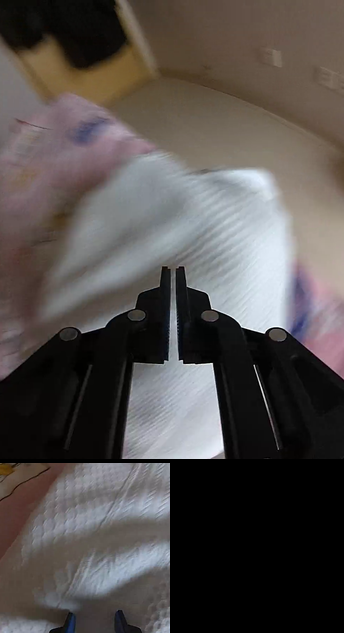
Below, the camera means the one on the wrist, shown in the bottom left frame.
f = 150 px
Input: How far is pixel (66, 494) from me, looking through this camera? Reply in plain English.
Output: Pixel (66, 494) sits 0.127 m from the camera.
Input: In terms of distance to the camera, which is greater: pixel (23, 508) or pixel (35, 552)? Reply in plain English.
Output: Between pixel (23, 508) and pixel (35, 552), the greater distance from the camera belongs to pixel (23, 508).
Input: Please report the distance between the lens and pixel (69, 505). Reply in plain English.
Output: In camera coordinates, pixel (69, 505) has a depth of 0.124 m.
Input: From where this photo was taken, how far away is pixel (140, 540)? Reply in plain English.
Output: By my estimate, pixel (140, 540) is 0.116 m from the camera.
